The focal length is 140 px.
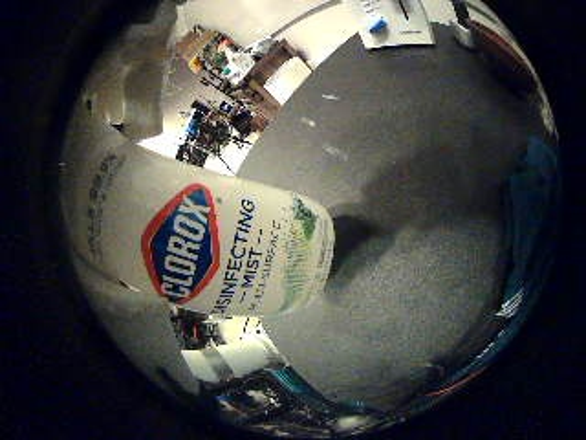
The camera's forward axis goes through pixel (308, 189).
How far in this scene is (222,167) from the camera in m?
2.700

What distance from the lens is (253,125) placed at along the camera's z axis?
152.8 centimetres

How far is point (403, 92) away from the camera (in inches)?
5.87

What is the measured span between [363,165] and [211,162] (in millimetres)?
4435

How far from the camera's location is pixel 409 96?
0.469 ft

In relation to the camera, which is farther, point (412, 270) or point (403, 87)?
point (403, 87)

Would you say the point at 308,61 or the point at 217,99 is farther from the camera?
the point at 217,99

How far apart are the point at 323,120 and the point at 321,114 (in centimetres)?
1.7

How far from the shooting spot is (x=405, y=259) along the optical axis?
0.101m

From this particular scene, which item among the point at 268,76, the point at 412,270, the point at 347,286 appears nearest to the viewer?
the point at 412,270

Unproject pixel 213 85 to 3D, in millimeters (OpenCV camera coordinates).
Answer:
(-2193, -2225, 2155)

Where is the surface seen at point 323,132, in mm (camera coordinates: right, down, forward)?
(18, -84, 210)

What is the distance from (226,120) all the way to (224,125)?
0.521 m

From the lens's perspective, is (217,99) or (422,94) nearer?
(422,94)

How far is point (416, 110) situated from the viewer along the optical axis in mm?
133

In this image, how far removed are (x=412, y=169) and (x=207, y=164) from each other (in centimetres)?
476.2

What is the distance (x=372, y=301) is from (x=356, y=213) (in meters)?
0.094

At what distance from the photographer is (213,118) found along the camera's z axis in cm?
292.7

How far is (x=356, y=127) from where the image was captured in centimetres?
17.8

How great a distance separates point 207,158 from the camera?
3.696m

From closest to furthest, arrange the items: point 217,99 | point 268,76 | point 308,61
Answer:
point 268,76 < point 308,61 < point 217,99

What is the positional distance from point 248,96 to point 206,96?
4026mm

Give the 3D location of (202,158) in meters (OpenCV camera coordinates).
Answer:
(-3.471, -0.854, 3.564)
